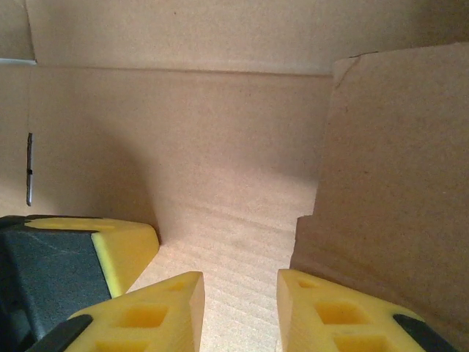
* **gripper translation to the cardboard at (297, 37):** 0.03 m to the right, 0.07 m up and 0.08 m forward
